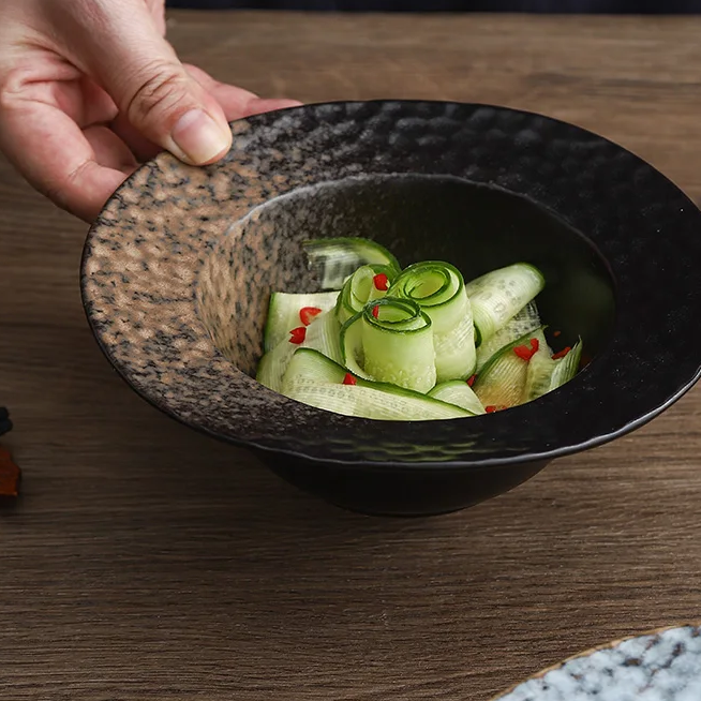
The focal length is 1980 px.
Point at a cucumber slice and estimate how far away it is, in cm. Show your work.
Pixel: (375, 402)
Edges: (286, 392), (468, 414)
Size in the image = √((468 − 286)² + (414 − 392)²) = 183 px
Actual size ≈ 6.1 cm
Depth = focal length × actual size / size in the image = 1980 × 6.1 / 183 = 66.0 cm
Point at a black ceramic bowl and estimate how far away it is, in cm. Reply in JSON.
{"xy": [411, 205], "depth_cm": 76.5}
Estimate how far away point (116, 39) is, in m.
0.797
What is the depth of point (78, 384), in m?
0.763
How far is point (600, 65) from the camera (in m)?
0.993
